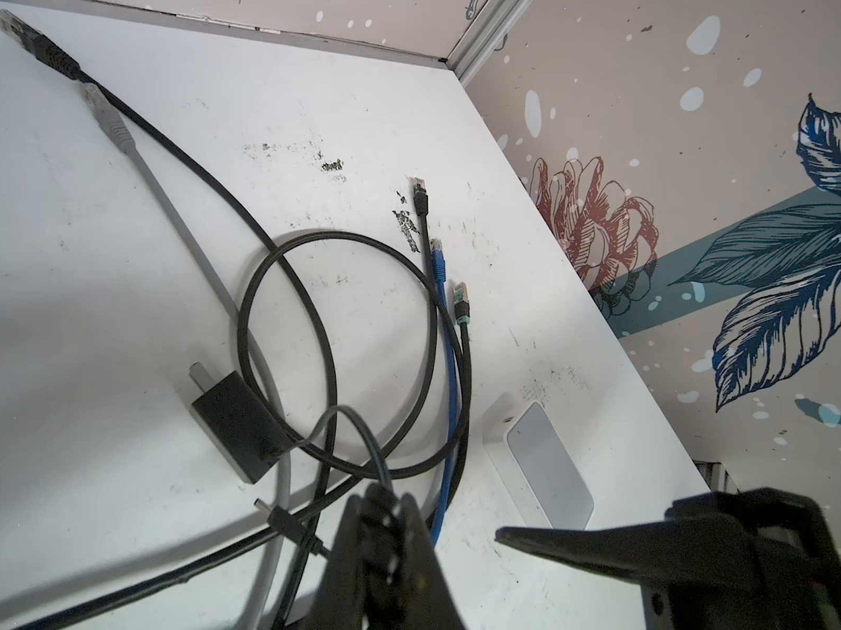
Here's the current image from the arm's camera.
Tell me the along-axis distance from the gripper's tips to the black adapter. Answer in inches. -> About 3.1 inches along the axis.
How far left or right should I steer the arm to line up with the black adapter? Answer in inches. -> For the black adapter: 2.8 inches to the left.
